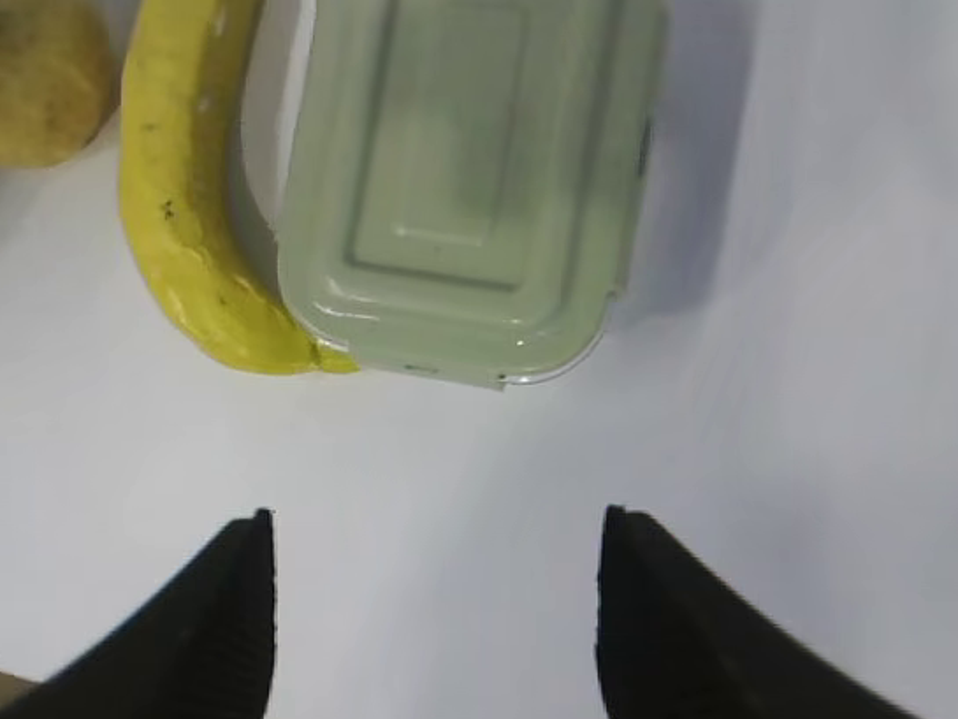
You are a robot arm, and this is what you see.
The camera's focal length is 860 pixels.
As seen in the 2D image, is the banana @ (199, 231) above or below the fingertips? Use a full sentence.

The banana @ (199, 231) appears above the fingertips in the 2D image.

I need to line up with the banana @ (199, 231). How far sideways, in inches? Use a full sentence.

The side offset from the fingertips to the banana @ (199, 231) works out to 3.0 in left.

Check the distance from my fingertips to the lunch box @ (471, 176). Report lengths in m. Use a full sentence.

The distance separating the lunch box @ (471, 176) from the fingertips is 0.155 m.

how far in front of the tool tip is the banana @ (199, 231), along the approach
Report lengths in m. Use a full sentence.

Projected onto the approach axis, the distance from the fingertips to the banana @ (199, 231) comes to 0.192 m.

